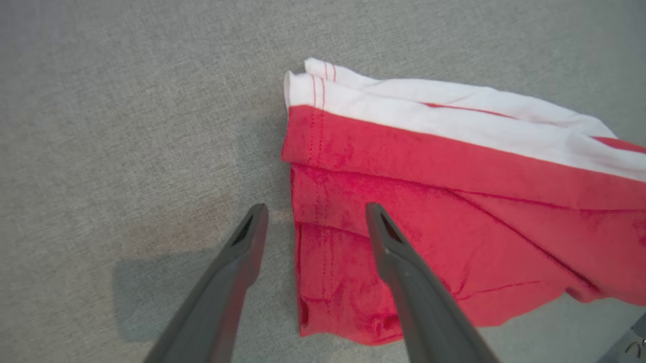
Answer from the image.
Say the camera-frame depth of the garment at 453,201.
15.8 centimeters

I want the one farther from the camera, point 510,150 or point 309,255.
point 510,150

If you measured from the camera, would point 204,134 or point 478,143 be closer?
point 204,134

